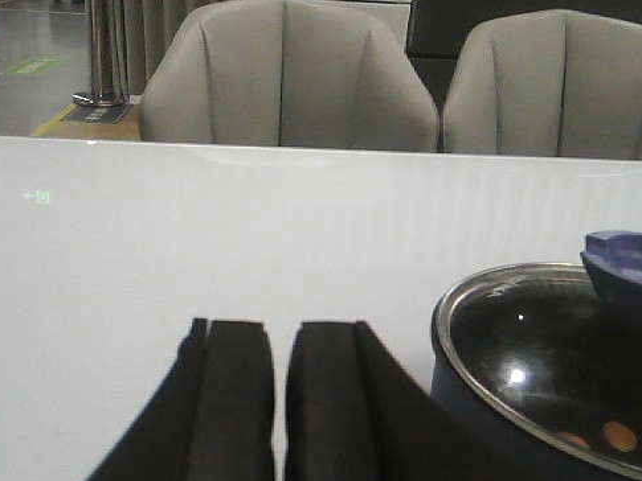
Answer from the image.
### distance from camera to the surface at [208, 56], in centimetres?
roughly 103.4 centimetres

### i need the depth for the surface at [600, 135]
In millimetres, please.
roughly 1162 millimetres

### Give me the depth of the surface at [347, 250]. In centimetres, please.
roughly 60.6 centimetres

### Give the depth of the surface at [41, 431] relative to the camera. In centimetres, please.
roughly 36.3 centimetres

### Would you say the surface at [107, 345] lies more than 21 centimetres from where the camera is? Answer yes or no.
yes

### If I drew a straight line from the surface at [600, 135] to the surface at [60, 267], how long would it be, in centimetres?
roughly 96.5 centimetres

